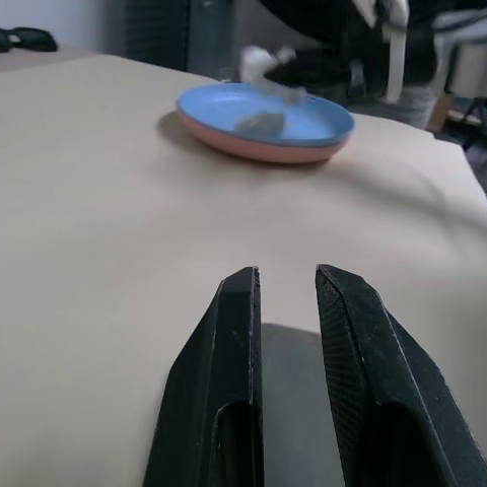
Prompt: With the gripper opened to 4 cm, will the salmon pink plate fit between the fingers? True or false?
Response: False

Prompt: How long is the salmon pink plate in reality? Give it in cm. Use a full sentence.
Response: The physical length of the salmon pink plate comes to roughly 17.4 cm.

